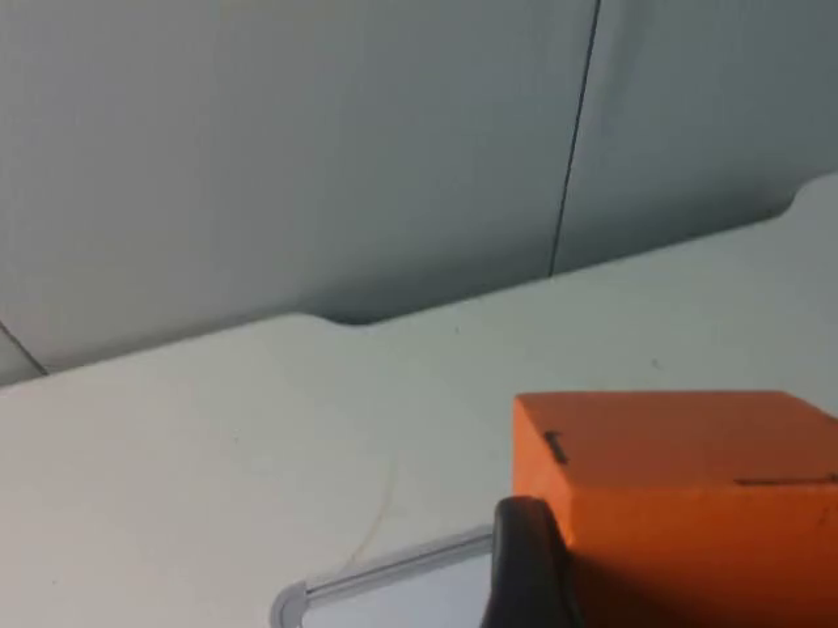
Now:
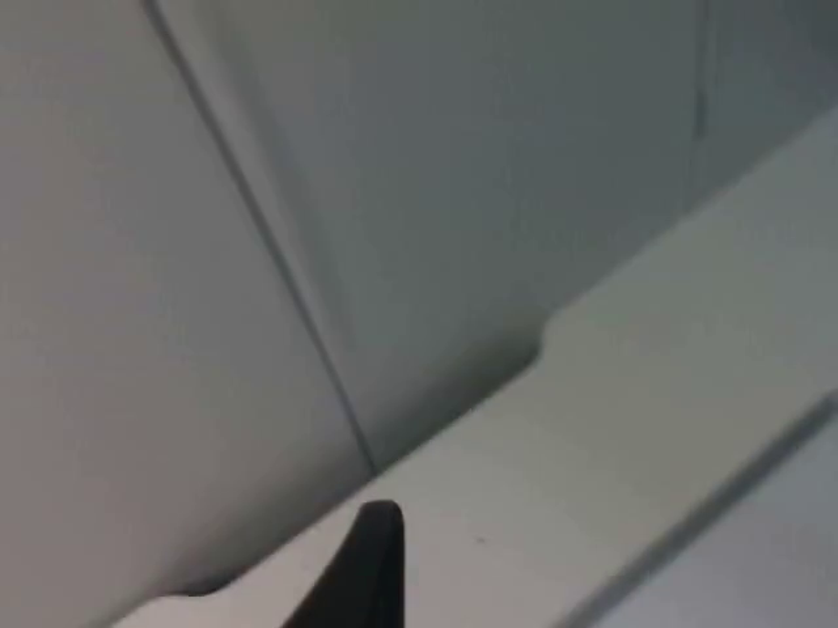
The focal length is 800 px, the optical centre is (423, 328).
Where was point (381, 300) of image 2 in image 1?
[658, 88]
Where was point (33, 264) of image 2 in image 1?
out of view
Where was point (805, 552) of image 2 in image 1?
out of view
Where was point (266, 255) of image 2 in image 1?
out of view
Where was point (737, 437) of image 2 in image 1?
out of view
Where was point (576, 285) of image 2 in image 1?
out of view
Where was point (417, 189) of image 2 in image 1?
out of view
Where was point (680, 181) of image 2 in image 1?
out of view
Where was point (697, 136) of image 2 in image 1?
out of view
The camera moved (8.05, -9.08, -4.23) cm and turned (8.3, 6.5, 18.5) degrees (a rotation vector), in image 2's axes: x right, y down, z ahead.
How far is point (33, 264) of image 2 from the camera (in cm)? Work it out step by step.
Match in image 1: out of view, so can't triangulate
Depth by eye: about 42.9 cm
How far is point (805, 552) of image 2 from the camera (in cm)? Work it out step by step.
Match in image 1: out of view, so can't triangulate
Depth by eye: about 57.5 cm
